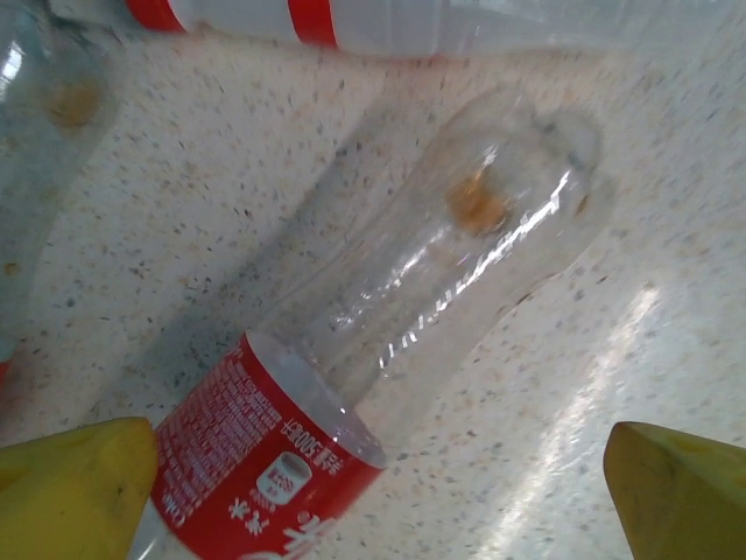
> If the bottle at x=319, y=396 tows the red cap at x=159, y=22 behind it, which way is the pair heading in the image, right or left?
right
> Suppose someone pokes the red cap at x=159, y=22 so it slides left in the picture; does it go toward the centre or away from the centre of the frame?
away from the centre
> Using the usual image convention with the origin at the top-left corner, which has a smaller row index: the red cap at x=159, y=22 or the bottle at x=319, y=396?
the red cap
